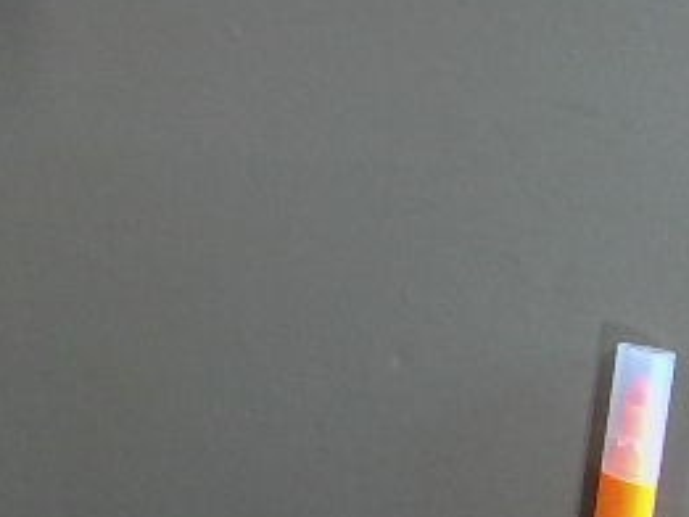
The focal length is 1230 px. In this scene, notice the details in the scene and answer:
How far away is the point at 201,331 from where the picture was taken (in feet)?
1.141

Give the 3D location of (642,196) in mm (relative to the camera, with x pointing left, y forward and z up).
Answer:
(-84, 354, 18)

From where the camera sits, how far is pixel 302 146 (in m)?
0.345

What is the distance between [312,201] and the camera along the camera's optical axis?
34.6 centimetres

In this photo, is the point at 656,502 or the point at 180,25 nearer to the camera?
the point at 180,25

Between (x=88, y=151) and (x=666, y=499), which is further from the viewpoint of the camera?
(x=666, y=499)

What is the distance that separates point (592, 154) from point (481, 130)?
1.26 inches

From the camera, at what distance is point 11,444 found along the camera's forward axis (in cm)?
34.7

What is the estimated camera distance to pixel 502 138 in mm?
349

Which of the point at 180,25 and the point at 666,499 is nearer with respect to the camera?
the point at 180,25

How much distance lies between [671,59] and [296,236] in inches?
4.59

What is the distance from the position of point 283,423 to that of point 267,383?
1.2 cm

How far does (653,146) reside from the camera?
352 mm

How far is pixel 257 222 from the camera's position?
34.6 centimetres

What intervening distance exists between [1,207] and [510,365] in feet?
0.492

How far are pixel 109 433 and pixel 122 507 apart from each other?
0.021m

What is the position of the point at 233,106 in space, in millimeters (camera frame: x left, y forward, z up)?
(31, 342, 43)

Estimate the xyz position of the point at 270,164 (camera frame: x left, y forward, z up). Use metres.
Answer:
(0.021, 0.344, 0.026)

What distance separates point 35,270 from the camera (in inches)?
13.47

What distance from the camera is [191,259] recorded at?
1.133 feet

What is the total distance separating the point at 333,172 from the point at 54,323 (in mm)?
89
